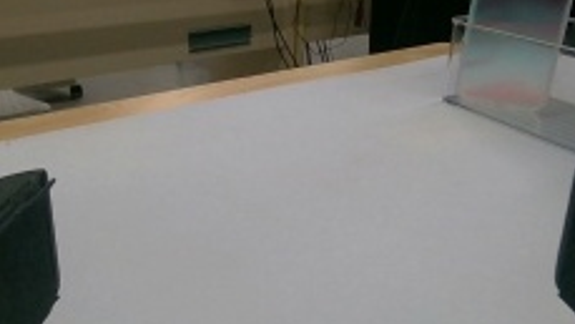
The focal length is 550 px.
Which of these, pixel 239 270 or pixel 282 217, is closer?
pixel 239 270

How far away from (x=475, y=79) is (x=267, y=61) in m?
1.307

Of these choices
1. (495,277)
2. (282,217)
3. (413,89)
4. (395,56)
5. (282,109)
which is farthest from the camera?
(395,56)

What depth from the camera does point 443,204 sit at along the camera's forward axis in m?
0.334

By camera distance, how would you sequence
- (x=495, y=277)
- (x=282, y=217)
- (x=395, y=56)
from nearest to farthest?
(x=495, y=277)
(x=282, y=217)
(x=395, y=56)

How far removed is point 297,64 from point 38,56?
2.642ft

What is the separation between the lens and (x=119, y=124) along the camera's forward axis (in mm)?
423

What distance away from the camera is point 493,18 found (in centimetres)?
46.0

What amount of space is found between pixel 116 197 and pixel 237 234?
3.30 inches

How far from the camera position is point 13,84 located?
1.334m

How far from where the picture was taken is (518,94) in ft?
1.449

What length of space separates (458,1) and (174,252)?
1.269m

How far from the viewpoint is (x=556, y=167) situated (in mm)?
388

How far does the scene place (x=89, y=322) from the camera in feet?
0.754

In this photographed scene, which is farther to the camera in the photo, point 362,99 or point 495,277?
point 362,99

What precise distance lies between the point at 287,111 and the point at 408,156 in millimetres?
117

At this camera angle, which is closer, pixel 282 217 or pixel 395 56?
pixel 282 217

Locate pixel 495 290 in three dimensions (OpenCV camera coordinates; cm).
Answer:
(9.8, 6.0, 26.5)

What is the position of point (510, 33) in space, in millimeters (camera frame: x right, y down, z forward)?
(171, -99, 432)

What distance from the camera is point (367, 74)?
0.568m

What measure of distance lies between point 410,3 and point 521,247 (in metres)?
1.310

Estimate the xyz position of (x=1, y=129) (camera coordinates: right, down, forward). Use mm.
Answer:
(-251, -29, 458)

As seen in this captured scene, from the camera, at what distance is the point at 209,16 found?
1.560 m
